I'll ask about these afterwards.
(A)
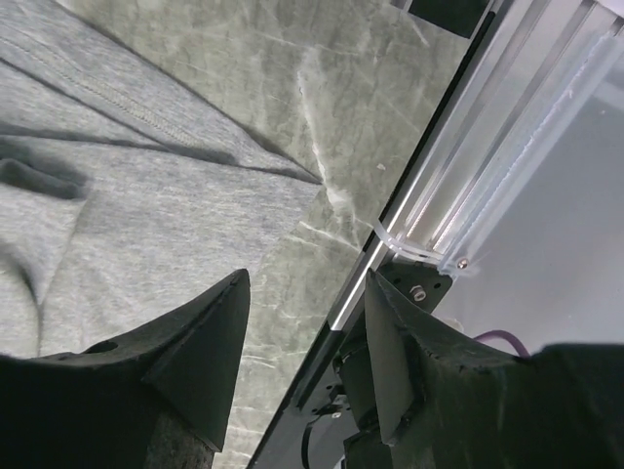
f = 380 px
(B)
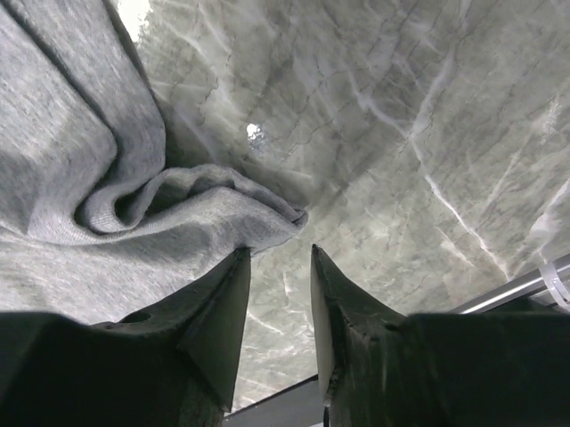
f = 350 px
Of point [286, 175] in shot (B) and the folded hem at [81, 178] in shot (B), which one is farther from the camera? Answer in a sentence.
Between the folded hem at [81, 178] in shot (B) and point [286, 175] in shot (B), the more distant from the lens is point [286, 175] in shot (B).
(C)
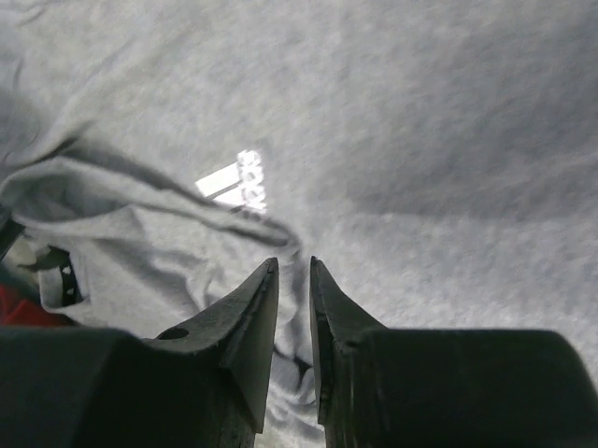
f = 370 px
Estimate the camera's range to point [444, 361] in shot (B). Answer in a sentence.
The camera is separated from point [444, 361] in shot (B) by 3 centimeters.
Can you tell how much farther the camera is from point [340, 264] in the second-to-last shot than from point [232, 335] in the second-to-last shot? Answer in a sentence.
The depth of point [340, 264] in the second-to-last shot minus the depth of point [232, 335] in the second-to-last shot comes out to 7 centimeters.
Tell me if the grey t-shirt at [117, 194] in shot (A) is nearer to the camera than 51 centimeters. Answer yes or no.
Yes.
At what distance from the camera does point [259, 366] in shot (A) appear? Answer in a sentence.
Point [259, 366] in shot (A) lies at roughly 33 centimeters from the camera.
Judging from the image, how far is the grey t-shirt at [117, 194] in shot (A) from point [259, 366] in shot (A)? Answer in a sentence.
In the real scene, the grey t-shirt at [117, 194] in shot (A) and point [259, 366] in shot (A) are separated by 20 centimeters, point to point.
